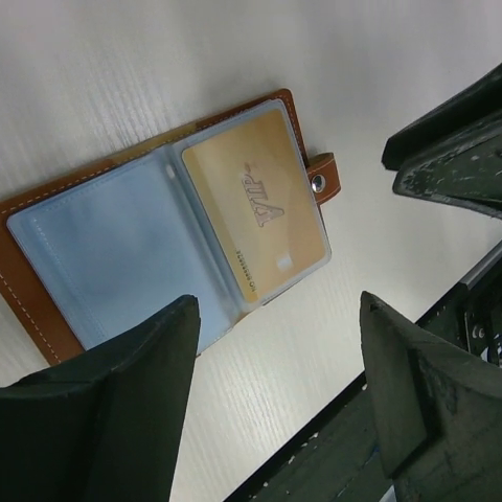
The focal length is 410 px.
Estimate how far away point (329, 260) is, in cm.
26.1
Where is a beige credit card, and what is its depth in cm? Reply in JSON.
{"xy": [247, 175], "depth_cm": 19.7}
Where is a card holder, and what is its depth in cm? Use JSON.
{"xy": [38, 224], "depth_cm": 14.7}
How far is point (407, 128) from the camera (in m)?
0.158
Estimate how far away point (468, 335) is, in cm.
38.0
